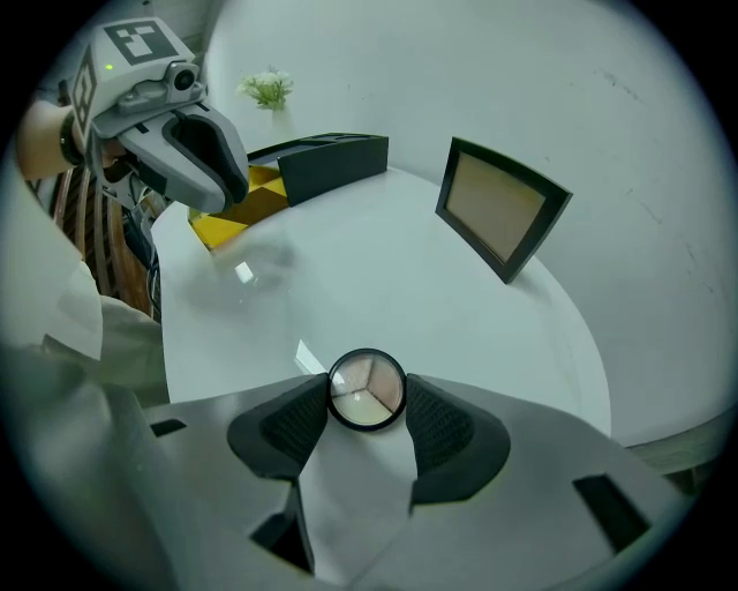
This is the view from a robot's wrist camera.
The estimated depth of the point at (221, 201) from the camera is 93 millimetres.
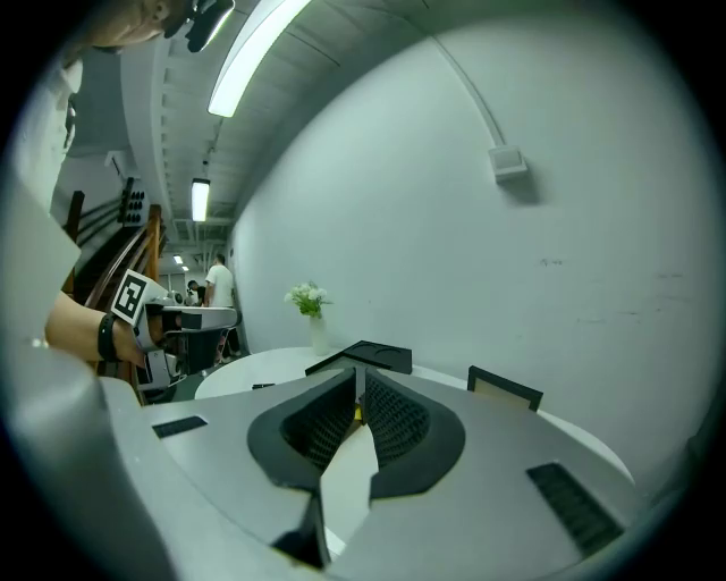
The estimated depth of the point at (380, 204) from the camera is 597 millimetres.
